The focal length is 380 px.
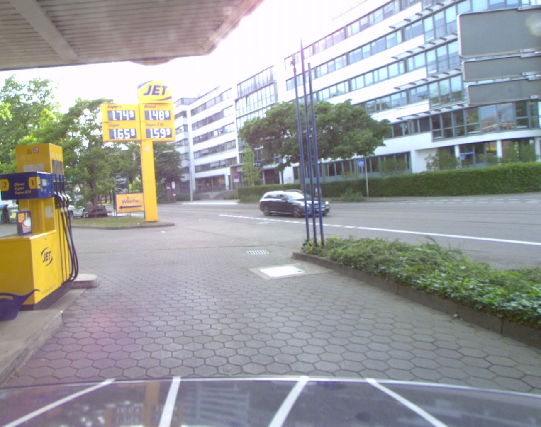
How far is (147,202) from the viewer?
19.8 metres

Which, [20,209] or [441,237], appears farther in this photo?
[441,237]

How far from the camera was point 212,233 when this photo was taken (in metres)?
16.0

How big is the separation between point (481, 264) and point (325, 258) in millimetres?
3213

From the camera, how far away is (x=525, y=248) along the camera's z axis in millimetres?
10870

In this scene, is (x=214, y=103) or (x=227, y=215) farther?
(x=214, y=103)

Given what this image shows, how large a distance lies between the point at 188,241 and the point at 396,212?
12.2m

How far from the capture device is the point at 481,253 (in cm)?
1061

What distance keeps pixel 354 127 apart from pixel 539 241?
880 inches

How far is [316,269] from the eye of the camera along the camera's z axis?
794cm

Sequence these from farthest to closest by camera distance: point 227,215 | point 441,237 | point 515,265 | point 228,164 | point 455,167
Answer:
point 228,164 → point 455,167 → point 227,215 → point 441,237 → point 515,265

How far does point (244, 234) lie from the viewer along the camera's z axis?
15735 millimetres

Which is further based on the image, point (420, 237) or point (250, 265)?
point (420, 237)

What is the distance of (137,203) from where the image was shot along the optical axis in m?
22.2

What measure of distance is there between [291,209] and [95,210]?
597 inches

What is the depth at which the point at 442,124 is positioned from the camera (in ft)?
127

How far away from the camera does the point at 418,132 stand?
4138cm

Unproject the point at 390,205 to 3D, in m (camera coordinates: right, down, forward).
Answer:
(6.97, -0.56, 26.04)

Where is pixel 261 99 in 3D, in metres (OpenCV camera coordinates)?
(-1.93, -17.95, 59.71)

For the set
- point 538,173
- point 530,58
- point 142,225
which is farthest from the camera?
point 538,173

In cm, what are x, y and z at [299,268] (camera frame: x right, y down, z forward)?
(50, 113, 842)

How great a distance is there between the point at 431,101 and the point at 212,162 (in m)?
44.3

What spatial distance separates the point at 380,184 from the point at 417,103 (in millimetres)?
11160
